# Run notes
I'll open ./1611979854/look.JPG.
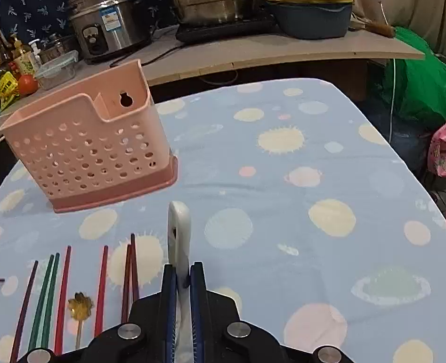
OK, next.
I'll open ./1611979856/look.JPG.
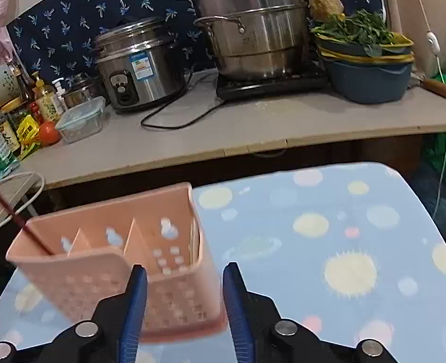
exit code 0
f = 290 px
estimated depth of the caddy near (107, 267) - 20 cm
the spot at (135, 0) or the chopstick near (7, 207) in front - the chopstick near (7, 207)
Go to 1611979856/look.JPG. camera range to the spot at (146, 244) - 27 cm
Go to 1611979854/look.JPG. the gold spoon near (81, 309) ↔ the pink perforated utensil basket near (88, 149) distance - 17 cm
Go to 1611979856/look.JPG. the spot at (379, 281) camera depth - 27 cm
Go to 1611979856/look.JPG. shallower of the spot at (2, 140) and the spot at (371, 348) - the spot at (371, 348)
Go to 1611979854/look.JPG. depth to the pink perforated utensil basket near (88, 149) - 30 cm
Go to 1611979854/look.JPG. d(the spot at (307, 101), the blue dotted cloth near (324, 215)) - 25 cm
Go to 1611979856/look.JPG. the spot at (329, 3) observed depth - 65 cm
